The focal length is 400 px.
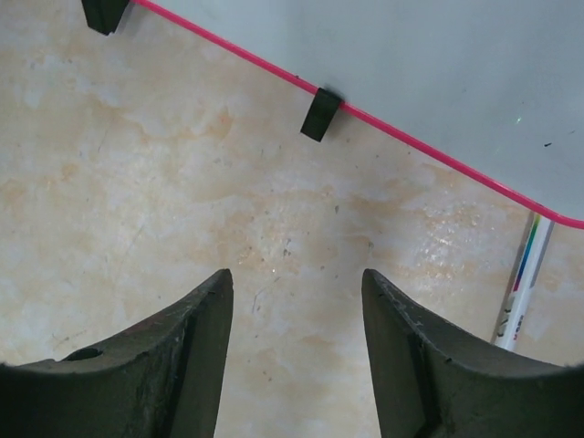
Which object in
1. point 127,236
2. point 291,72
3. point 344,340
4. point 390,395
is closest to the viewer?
point 390,395

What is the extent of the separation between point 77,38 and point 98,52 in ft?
0.058

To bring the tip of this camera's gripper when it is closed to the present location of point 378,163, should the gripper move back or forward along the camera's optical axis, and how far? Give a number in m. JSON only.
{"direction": "forward", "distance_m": 0.081}

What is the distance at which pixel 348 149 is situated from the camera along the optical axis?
23.3 centimetres

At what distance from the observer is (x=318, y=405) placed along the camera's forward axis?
0.824ft

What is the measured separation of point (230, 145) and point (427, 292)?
5.89 inches

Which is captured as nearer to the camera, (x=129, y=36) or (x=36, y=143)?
(x=129, y=36)

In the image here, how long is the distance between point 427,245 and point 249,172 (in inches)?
4.56

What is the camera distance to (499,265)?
0.726 ft

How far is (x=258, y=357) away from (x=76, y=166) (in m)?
0.176

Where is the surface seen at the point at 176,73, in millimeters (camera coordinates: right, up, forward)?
(-72, 91, 250)

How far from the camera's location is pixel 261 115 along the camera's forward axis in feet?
0.793

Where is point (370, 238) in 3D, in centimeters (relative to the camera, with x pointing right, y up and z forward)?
(4.7, -1.2, 23.5)

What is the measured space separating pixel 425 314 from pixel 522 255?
0.518 feet

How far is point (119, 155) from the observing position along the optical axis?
0.264 metres

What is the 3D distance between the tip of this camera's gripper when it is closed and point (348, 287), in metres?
0.099

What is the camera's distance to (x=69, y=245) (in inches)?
10.92

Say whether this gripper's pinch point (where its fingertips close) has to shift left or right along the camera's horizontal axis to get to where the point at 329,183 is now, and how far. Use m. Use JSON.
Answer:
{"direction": "right", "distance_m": 0.020}

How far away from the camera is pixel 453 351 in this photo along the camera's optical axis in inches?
2.78

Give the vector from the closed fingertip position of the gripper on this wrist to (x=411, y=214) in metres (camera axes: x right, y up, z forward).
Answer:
(0.068, 0.024, 0.080)

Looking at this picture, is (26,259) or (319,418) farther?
(26,259)

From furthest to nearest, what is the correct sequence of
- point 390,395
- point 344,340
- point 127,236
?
point 127,236 > point 344,340 > point 390,395

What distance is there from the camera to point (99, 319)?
278 mm

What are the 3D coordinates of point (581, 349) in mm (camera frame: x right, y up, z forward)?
(166, -75, 216)

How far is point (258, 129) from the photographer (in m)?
0.243

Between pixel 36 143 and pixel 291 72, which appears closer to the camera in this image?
pixel 291 72

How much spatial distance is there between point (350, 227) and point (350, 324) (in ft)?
0.197
